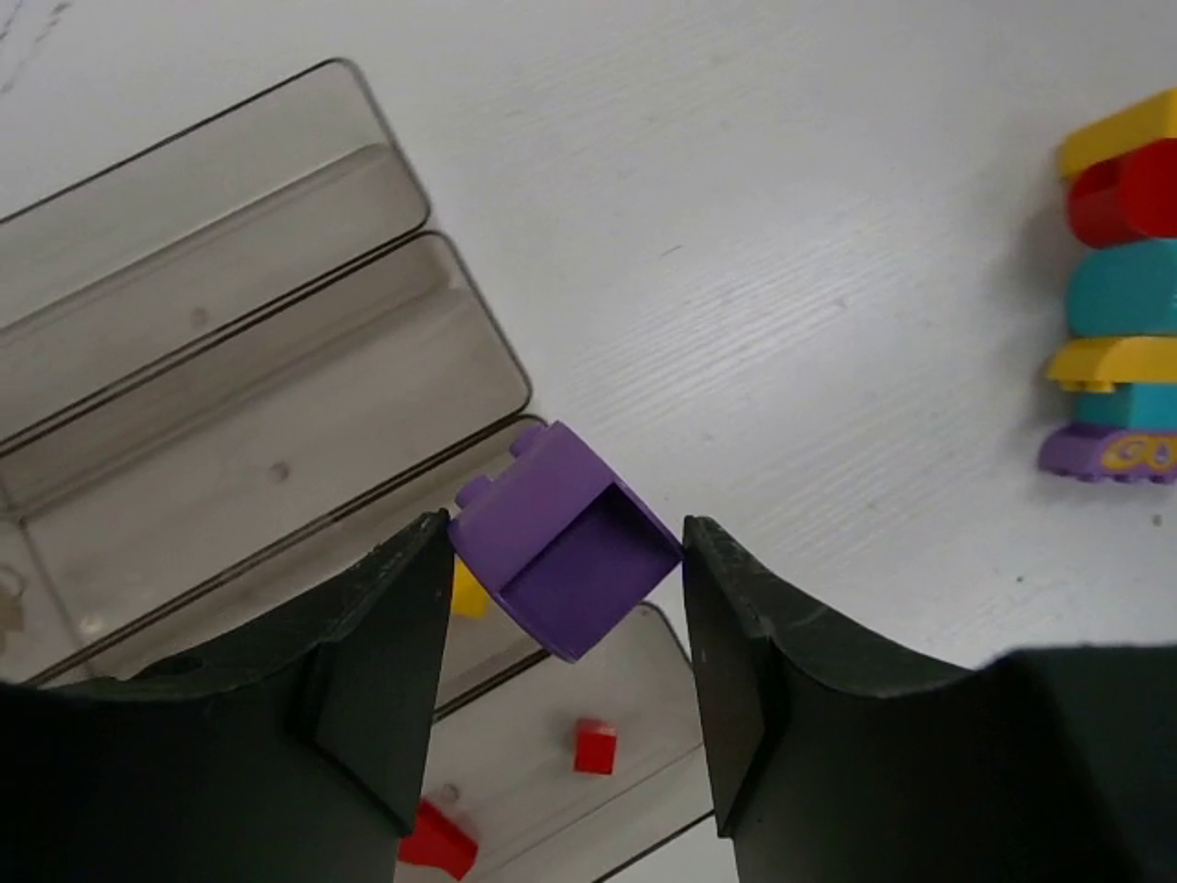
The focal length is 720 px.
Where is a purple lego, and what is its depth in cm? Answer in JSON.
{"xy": [561, 543], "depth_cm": 13.8}
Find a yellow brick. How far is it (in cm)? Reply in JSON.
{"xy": [1142, 124], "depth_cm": 29.2}
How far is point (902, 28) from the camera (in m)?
0.348
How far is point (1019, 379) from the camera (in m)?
0.331
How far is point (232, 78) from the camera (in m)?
0.334
